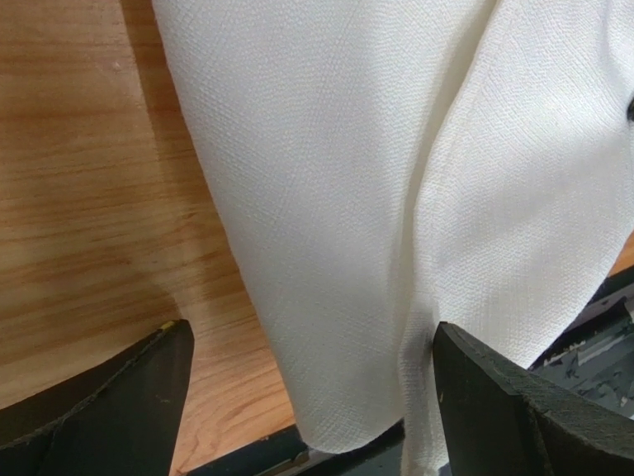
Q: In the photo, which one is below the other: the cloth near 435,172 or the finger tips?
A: the finger tips
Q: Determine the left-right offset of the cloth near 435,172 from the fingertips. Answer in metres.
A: right by 0.037 m
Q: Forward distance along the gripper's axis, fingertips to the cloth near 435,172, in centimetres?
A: 4.3 cm
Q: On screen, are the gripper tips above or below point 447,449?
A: above
